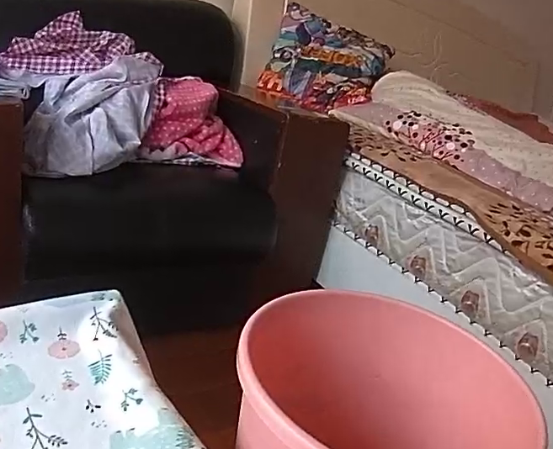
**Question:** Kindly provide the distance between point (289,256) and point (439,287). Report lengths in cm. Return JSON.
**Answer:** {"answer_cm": 39.2}

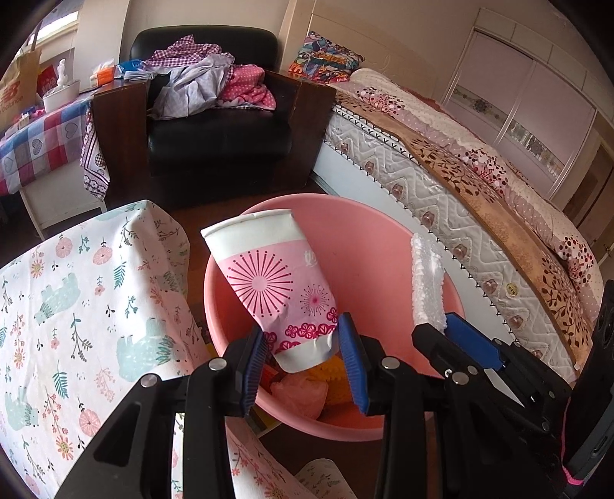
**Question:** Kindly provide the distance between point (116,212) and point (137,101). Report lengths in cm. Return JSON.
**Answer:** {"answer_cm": 58.5}

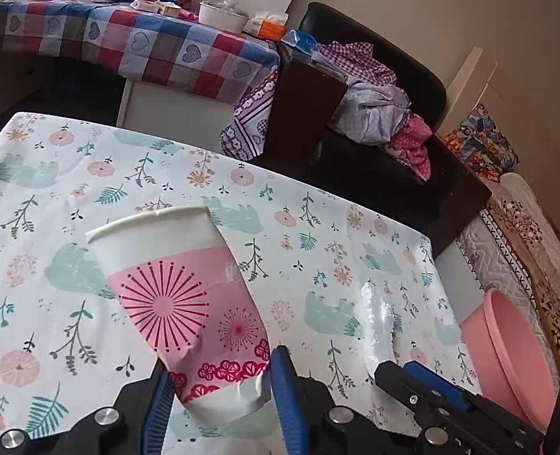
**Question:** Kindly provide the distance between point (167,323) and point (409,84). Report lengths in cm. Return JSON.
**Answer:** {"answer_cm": 158.1}

